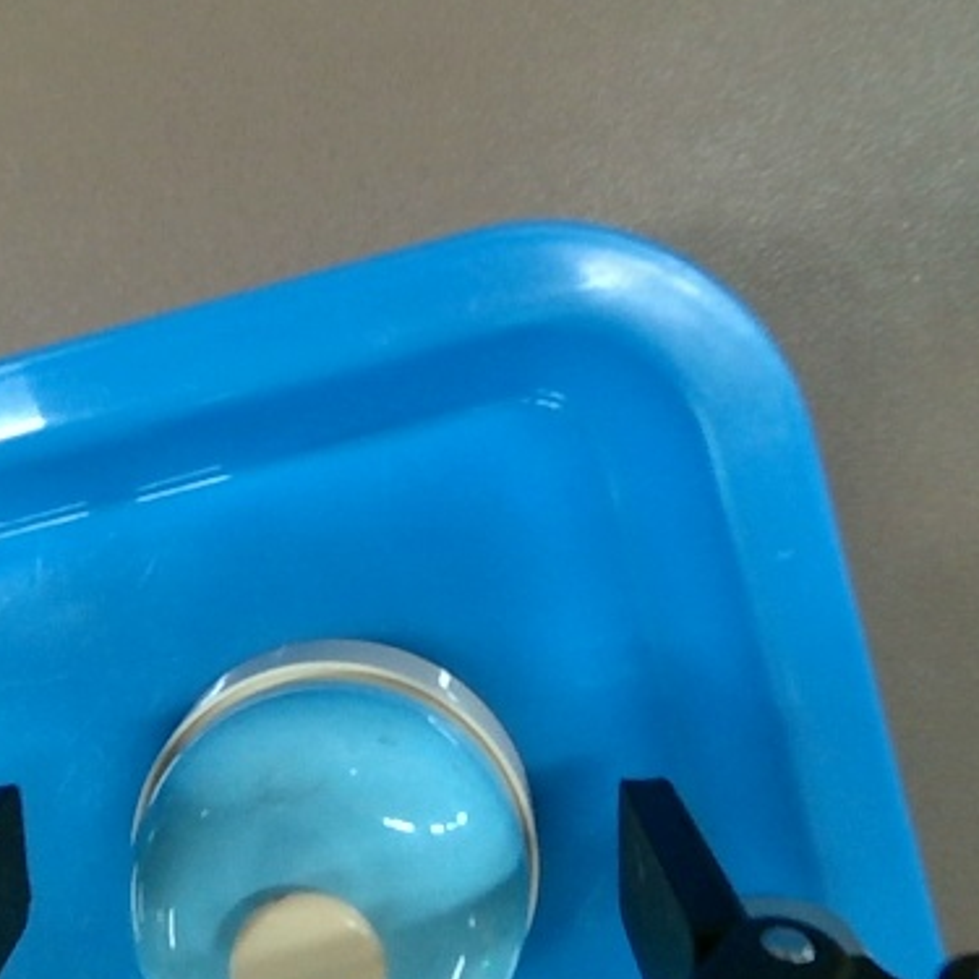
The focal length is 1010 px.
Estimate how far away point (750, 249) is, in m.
0.16
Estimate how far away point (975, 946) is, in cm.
16.4
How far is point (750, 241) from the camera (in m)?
0.16
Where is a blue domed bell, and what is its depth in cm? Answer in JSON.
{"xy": [332, 834], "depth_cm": 13.3}
